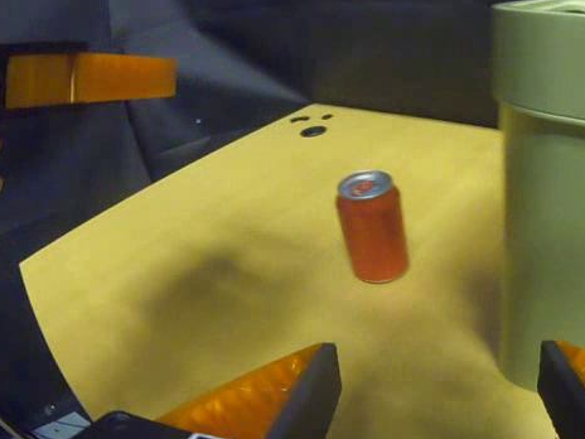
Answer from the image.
farther item, the light wooden table at pixel (x=193, y=283) vs pixel (x=325, y=86) - pixel (x=325, y=86)
pixel (x=448, y=186)-pixel (x=155, y=216) closer to camera - pixel (x=448, y=186)
foreground pick, pixel (x=165, y=260) vs pixel (x=318, y=59) - pixel (x=165, y=260)
pixel (x=133, y=125) z-depth - 38.3 inches
pixel (x=425, y=264) camera distance - 16.5 inches
pixel (x=448, y=186) to the light wooden table at pixel (x=193, y=283) straight line - 14.7 inches
